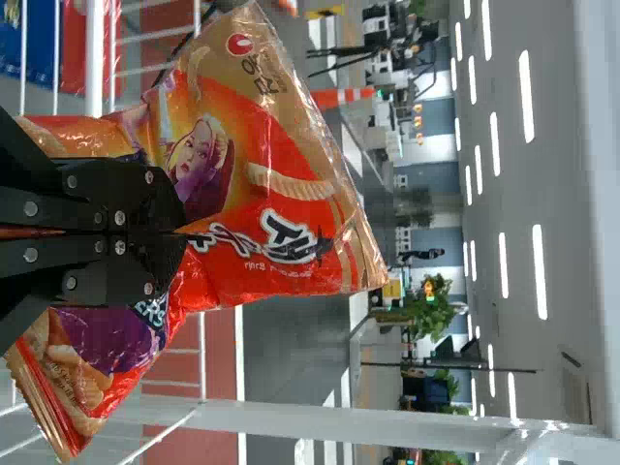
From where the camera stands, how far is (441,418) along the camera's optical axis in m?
0.232

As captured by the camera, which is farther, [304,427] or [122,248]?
[304,427]

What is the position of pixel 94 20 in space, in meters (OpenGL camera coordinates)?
(-0.177, 0.169, -0.305)

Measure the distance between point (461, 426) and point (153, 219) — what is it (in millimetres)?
206

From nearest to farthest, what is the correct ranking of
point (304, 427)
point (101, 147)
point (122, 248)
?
point (122, 248), point (101, 147), point (304, 427)

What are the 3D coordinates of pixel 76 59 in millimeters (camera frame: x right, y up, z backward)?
(-194, 139, -308)

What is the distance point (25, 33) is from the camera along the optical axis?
284 mm

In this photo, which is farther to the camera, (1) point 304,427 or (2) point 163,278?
(1) point 304,427

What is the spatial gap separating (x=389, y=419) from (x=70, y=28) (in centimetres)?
37.7

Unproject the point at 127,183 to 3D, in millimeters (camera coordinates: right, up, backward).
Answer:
(-64, 16, -130)

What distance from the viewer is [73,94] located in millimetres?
307

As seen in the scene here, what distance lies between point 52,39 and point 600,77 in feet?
1.233

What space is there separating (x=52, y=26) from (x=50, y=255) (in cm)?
28.9

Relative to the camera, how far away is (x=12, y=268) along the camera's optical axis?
0.089 meters

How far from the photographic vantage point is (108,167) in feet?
0.399

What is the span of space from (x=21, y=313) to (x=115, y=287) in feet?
0.090

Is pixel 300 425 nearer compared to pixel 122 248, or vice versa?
pixel 122 248

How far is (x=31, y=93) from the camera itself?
0.292m

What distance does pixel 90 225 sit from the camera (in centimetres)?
11.4

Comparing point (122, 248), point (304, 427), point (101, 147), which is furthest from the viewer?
point (304, 427)

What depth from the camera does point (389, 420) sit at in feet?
0.767

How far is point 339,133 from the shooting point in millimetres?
5243

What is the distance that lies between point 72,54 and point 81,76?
1.6 centimetres
